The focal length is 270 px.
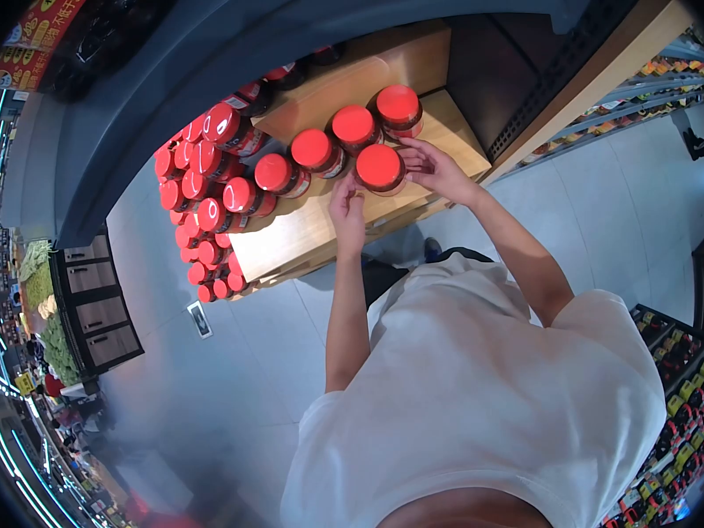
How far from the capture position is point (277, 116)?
0.373 metres

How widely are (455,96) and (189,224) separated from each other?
0.758 meters

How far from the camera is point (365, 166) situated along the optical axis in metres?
0.422

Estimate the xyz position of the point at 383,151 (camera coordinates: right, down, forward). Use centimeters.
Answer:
(5.1, -18.4, 41.3)

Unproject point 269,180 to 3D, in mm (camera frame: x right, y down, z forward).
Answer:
(-154, -157, 475)

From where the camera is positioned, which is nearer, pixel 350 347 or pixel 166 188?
pixel 350 347

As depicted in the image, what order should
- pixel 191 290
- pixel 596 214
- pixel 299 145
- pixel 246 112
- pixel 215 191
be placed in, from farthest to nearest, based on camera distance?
pixel 191 290
pixel 596 214
pixel 215 191
pixel 299 145
pixel 246 112

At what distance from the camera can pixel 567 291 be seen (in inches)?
14.14

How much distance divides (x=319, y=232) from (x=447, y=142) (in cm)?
33.0

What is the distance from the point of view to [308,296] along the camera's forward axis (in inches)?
67.51

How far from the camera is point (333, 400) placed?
0.381 metres

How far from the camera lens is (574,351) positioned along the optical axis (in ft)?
0.621

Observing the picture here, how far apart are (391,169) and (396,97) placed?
137mm

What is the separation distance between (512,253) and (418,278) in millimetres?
212

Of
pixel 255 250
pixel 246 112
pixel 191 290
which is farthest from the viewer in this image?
pixel 191 290

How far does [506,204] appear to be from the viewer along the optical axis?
1.252 metres

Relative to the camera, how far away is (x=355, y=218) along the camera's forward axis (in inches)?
18.56

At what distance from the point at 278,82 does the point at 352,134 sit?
16.0cm

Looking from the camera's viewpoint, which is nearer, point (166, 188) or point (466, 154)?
point (466, 154)

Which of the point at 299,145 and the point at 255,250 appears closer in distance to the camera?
the point at 299,145

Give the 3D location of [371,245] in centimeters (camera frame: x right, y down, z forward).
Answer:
(11.0, -10.3, 154.0)

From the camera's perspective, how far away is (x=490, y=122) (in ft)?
1.265

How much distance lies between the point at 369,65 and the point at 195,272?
3.007 feet
